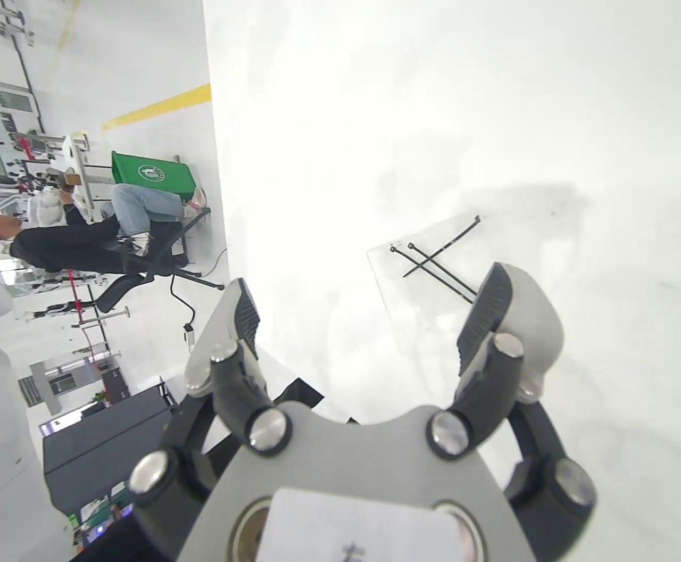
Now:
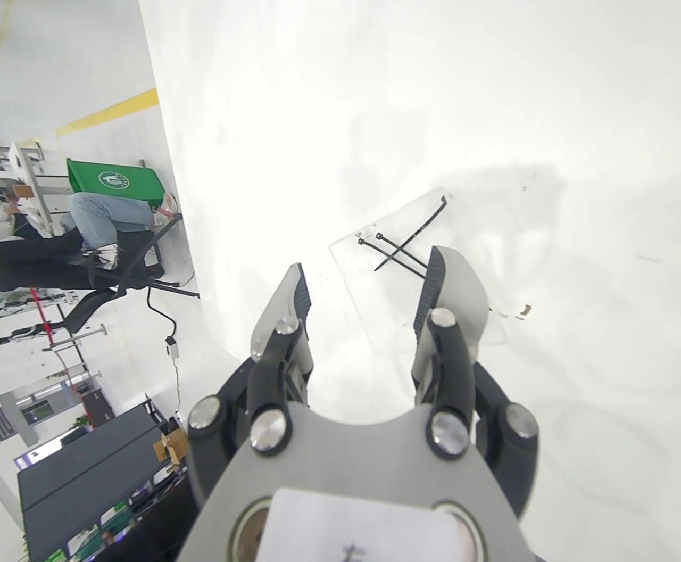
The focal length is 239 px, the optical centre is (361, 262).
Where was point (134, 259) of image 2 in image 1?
[163, 248]
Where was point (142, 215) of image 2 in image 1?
[173, 207]
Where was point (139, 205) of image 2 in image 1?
[171, 198]
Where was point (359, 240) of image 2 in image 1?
[392, 248]
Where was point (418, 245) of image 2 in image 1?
[447, 257]
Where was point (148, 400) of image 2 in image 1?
[162, 383]
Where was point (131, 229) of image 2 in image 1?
[163, 220]
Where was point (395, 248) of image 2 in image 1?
[424, 257]
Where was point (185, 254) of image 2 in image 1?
[209, 246]
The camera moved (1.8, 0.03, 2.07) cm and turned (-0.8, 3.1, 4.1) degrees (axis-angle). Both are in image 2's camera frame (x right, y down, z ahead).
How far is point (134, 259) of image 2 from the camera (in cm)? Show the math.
Same point in image 1: (163, 248)
Lens distortion: small
Without the rotation = (163, 248) rotated by (0.8, -3.1, -4.1) degrees = (139, 259)
Disparity in x = 139 - 134 = 5 px, too small to triangulate
Depth ≈ 173.7 cm
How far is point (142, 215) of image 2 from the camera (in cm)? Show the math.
Same point in image 1: (173, 207)
Lens distortion: small
Without the rotation = (173, 207) rotated by (0.8, -3.1, -4.1) degrees = (147, 216)
Disparity in x = 147 - 142 = 5 px, too small to triangulate
Depth ≈ 170.3 cm
